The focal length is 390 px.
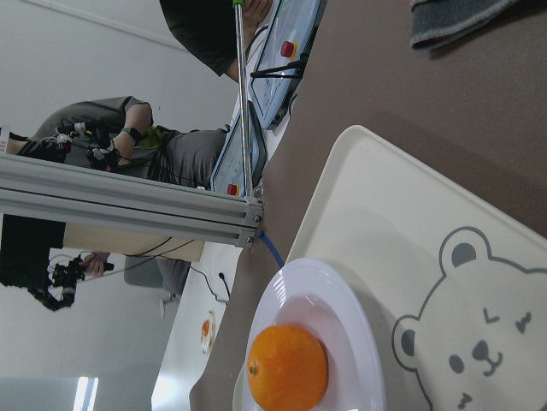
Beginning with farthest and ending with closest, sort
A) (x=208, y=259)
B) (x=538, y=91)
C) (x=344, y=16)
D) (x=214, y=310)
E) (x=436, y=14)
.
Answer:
(x=208, y=259)
(x=214, y=310)
(x=344, y=16)
(x=436, y=14)
(x=538, y=91)

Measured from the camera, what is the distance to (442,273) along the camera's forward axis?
9.57 inches

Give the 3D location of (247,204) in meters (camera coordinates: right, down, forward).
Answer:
(-0.034, 0.000, 0.517)

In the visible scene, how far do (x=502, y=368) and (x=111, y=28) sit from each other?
2357 millimetres

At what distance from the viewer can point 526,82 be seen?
0.216m

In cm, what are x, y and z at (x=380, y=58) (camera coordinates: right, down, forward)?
(9.4, -12.8, 34.7)

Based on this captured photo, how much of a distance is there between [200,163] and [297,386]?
1.076 m

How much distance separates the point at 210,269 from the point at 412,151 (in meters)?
0.892

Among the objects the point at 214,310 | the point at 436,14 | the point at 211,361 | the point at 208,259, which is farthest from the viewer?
the point at 208,259

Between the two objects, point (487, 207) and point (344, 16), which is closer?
point (487, 207)

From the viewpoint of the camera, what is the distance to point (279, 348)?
0.983 ft

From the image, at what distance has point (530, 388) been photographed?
184 mm

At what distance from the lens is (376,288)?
0.976 feet

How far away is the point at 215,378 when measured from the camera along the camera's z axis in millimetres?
594

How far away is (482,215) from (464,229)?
0.014m

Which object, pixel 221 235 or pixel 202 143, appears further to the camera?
pixel 202 143

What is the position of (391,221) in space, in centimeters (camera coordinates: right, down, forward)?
(8.8, 1.3, 29.4)

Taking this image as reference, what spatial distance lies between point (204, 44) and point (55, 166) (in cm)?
94.3

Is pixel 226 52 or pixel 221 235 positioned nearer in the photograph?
pixel 221 235

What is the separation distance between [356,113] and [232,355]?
1.218 ft

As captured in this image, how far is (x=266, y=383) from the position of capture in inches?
11.52

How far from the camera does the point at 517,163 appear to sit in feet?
0.699

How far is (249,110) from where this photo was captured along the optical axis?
0.938m
